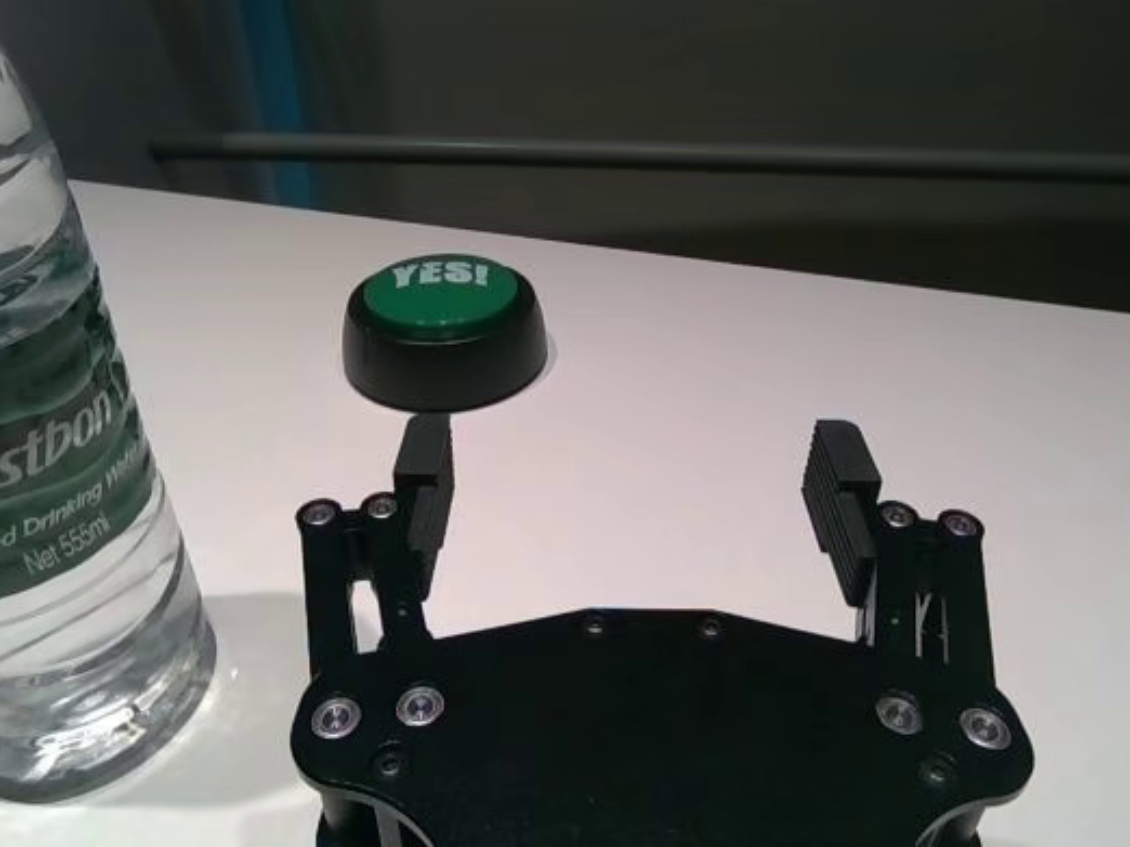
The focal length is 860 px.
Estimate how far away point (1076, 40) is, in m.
0.78
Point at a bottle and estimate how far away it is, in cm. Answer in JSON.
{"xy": [46, 640], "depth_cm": 18.3}
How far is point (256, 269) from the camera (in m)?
0.47
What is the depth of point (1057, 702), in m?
0.23
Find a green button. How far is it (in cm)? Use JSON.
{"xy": [436, 295], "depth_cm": 34.9}
